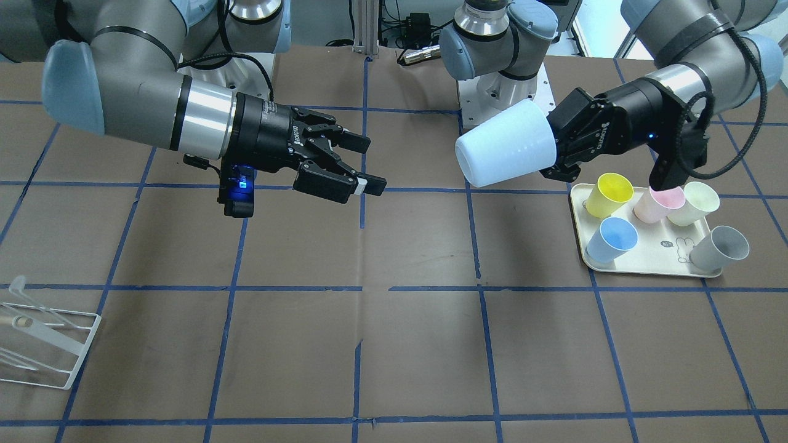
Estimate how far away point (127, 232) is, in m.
0.89
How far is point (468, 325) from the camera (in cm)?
82.4
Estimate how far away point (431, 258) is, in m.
0.89
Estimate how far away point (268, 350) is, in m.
0.79
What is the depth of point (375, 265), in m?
0.88
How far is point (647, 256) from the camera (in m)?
0.91
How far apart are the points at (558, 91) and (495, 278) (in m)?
0.59
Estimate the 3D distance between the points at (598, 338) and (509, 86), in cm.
61.4
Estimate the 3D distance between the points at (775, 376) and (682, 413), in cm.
21.0
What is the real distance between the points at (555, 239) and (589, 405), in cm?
33.4
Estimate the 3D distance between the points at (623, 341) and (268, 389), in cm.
66.7
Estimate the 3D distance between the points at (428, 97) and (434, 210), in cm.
34.1
